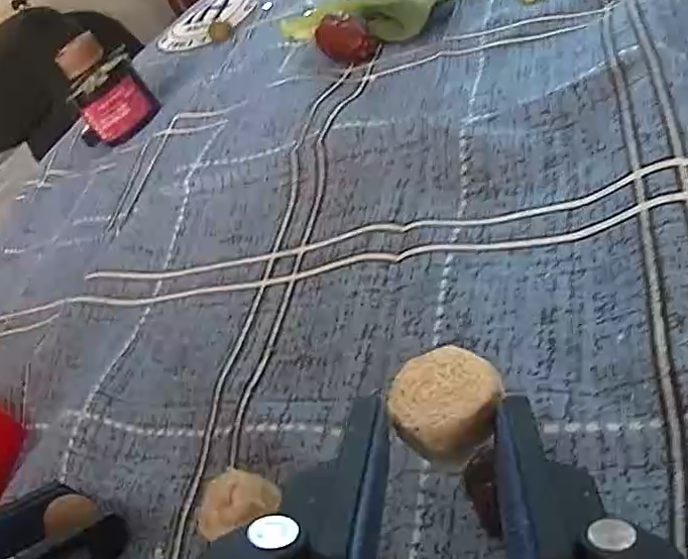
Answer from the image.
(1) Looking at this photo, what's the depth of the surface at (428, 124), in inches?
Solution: 10.8
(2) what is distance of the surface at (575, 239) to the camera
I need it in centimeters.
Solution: 19.2
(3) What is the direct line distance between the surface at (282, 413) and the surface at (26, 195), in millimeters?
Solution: 403
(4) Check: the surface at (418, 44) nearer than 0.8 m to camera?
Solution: yep
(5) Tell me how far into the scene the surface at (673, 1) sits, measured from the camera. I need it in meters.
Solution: 0.253
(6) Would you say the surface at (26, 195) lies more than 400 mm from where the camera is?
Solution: yep
